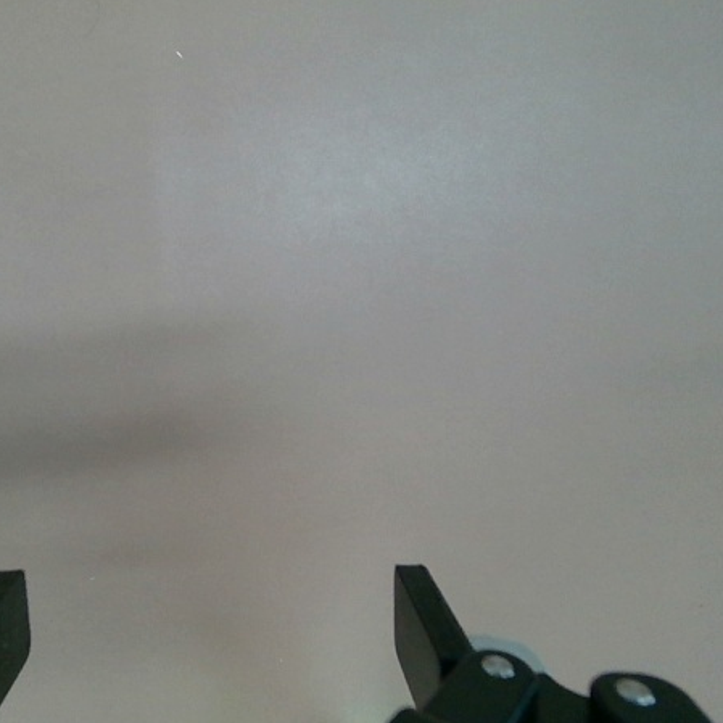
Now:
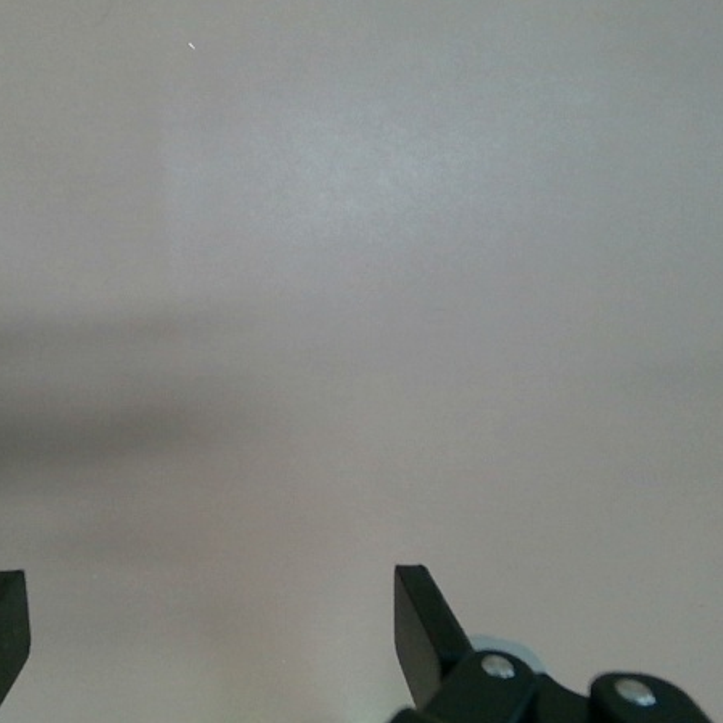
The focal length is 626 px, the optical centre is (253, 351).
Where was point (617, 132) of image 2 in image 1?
[599, 132]
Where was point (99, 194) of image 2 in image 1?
[90, 201]
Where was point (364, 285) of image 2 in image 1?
[353, 286]
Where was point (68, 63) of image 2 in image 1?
[58, 74]
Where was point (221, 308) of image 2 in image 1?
[212, 311]
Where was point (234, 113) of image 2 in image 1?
[221, 120]
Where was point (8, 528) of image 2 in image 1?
[6, 532]
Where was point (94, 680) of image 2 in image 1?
[93, 682]
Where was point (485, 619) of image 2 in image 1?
[485, 618]
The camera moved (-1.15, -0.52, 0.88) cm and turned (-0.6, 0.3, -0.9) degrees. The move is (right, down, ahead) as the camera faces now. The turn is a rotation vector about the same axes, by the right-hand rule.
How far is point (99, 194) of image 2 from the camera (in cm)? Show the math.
In image 1: (90, 201)
Lens distortion: small
With the camera's turn undone = (90, 201) rotated by (0.6, -0.3, 0.9) degrees = (89, 191)
Shift in x = 89 - 99 = -10 px
Pixels from centre = 89 - 253 = -164 px
Depth = (focal length * move right - pixels from centre * move ahead) / shift = (626 * (-1.15) - (-164) * 0.88) / (-10) = (-719.9 - (-144.32)) / (-10) = -575.58 / (-10) = 57.6 cm
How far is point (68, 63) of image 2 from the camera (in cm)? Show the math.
In image 1: (58, 74)
Lens distortion: small
With the camera's turn undone = (58, 74) rotated by (0.6, -0.3, 0.9) degrees = (58, 63)
Shift in x = 58 - 68 = -10 px
Pixels from centre = 58 - 253 = -195 px
Depth = (focal length * move right - pixels from centre * move ahead) / shift = (626 * (-1.15) - (-195) * 0.88) / (-10) = (-719.9 - (-171.6)) / (-10) = -548.3 / (-10) = 54.8 cm
